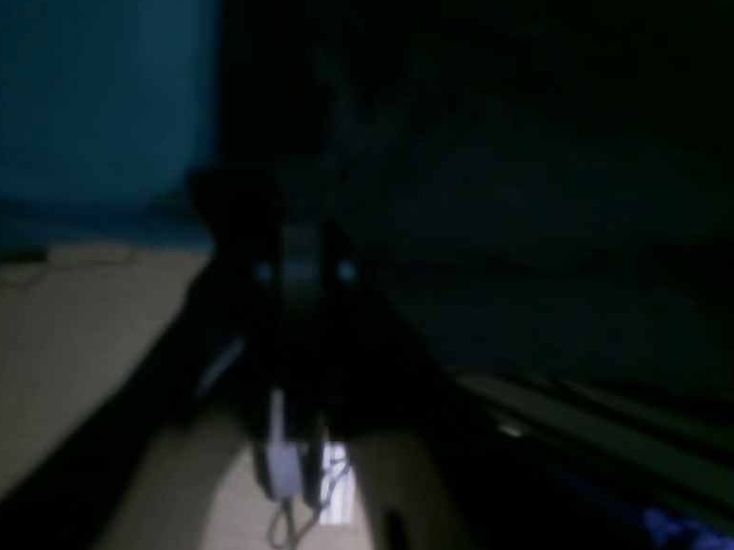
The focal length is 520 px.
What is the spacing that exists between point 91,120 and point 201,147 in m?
0.032

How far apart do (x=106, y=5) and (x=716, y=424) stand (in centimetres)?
36.0

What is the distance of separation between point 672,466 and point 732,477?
1.35 inches

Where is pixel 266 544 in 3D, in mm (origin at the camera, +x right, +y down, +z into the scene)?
(-193, 517, 940)

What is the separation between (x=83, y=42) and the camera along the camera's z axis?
0.141 m

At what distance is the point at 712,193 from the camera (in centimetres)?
23.3

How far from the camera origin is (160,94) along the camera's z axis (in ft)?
0.494

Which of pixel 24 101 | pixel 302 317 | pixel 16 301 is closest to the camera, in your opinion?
pixel 302 317

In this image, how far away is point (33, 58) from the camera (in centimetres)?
13.6

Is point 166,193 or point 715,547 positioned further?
point 715,547

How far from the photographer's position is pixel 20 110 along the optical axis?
0.134 metres

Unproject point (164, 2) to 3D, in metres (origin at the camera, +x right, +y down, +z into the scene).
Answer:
(-0.061, -0.081, 0.150)

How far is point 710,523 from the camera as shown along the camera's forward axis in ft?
1.017

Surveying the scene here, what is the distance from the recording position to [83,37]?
141mm

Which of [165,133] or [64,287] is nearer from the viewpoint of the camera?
[165,133]

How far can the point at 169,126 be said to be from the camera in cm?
15.2

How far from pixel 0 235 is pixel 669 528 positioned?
0.392 metres

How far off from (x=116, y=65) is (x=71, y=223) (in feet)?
0.159

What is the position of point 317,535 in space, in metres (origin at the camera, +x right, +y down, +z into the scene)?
(-0.097, 0.503, 0.960)

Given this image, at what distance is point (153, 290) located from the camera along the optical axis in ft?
2.839

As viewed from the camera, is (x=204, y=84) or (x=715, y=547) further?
(x=715, y=547)

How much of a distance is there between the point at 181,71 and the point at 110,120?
26 mm

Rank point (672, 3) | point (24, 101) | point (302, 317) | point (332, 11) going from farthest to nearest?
point (672, 3) > point (332, 11) > point (24, 101) > point (302, 317)
